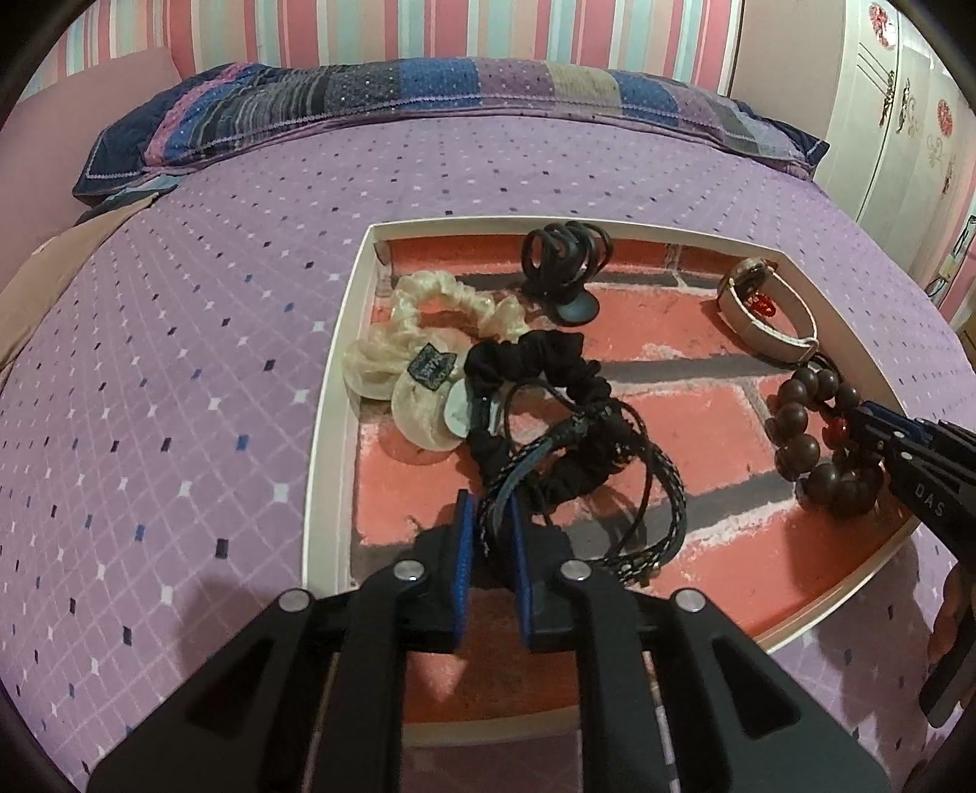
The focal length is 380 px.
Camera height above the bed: 13.3 cm
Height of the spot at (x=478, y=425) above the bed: 1.7 cm
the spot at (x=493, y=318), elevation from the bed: 2.1 cm
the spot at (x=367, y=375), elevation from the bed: 2.2 cm
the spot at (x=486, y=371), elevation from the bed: 2.8 cm
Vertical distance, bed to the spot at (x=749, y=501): 0.0 cm
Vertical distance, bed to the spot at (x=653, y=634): 5.6 cm
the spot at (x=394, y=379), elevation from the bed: 2.2 cm
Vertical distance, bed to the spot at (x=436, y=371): 2.3 cm
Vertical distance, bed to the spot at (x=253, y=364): 0.0 cm
